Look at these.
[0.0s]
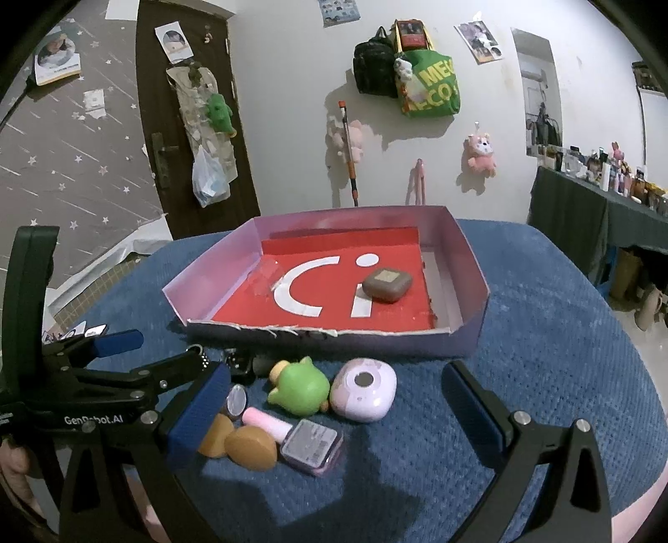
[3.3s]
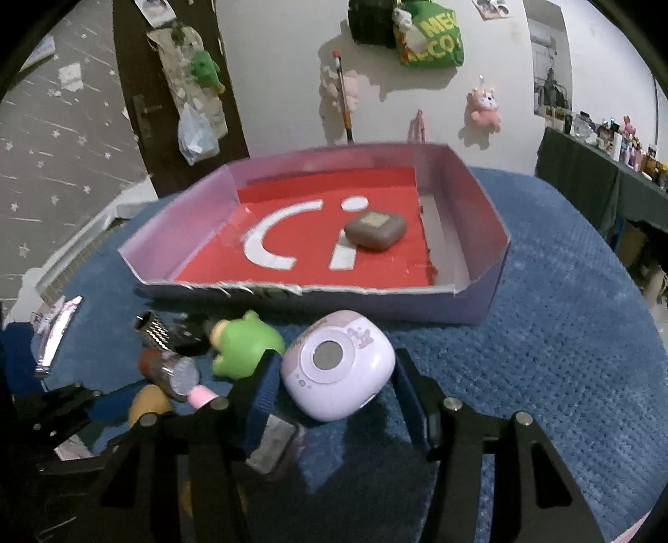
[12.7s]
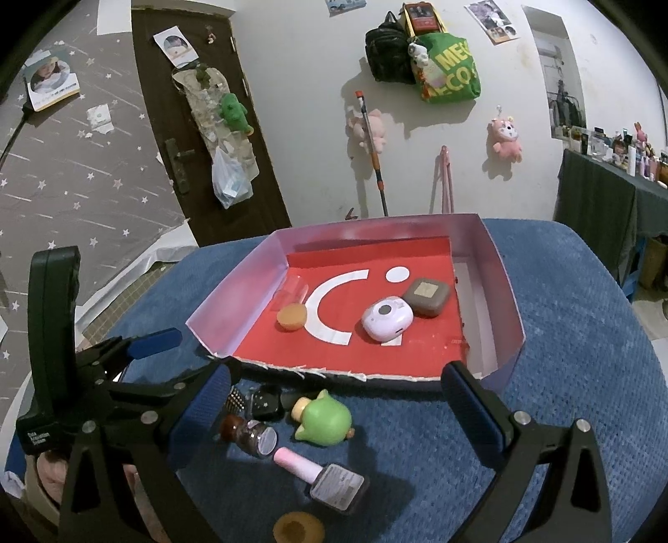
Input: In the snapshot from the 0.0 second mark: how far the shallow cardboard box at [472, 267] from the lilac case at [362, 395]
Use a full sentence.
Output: The estimated distance from the lilac case at [362, 395] to the shallow cardboard box at [472, 267] is 14.6 centimeters.
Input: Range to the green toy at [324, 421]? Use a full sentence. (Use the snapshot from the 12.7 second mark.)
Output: From the lens, the green toy at [324, 421] is about 16.9 centimeters away.
